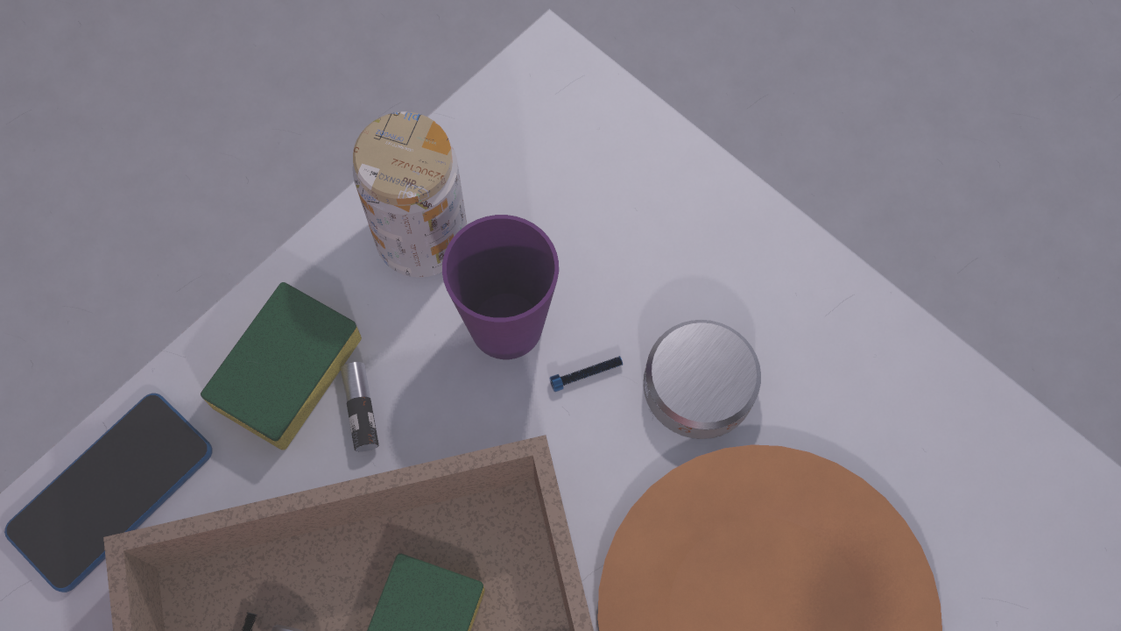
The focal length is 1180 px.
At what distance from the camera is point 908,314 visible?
920 mm

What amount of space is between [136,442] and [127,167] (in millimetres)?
895

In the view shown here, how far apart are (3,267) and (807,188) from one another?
1.110m

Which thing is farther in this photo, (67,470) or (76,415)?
(76,415)

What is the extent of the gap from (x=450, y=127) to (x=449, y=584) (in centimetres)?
37.8

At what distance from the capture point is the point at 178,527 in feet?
2.565

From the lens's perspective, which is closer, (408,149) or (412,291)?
(408,149)

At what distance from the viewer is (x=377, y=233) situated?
2.863 ft

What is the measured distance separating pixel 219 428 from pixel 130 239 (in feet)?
2.726

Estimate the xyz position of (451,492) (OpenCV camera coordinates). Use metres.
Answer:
(-0.078, 0.126, 0.842)

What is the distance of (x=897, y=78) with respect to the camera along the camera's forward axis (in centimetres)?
172.1

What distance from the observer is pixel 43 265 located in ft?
5.268

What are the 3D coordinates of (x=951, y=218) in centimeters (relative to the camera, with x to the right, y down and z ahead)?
(54.3, -13.4, 164.0)

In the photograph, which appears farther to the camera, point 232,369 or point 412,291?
point 412,291

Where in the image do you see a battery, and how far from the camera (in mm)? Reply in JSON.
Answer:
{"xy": [359, 407], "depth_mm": 871}

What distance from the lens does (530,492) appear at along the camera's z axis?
865 mm

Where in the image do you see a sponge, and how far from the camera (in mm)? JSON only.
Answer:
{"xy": [282, 365], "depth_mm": 868}

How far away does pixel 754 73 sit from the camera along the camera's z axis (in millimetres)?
1723

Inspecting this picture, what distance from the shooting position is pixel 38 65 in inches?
67.72
